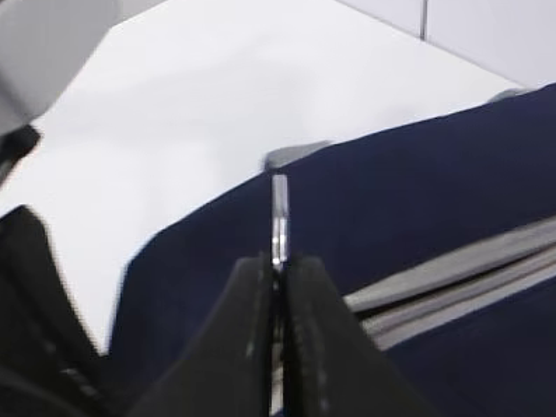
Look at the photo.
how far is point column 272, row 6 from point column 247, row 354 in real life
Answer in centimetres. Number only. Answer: 69.8
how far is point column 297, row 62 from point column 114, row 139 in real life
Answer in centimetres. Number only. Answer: 19.2
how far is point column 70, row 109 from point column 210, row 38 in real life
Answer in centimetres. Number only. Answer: 16.7
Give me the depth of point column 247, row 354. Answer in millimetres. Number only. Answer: 87
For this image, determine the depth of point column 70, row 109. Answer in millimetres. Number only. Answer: 634
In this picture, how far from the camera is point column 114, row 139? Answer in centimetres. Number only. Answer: 60.2
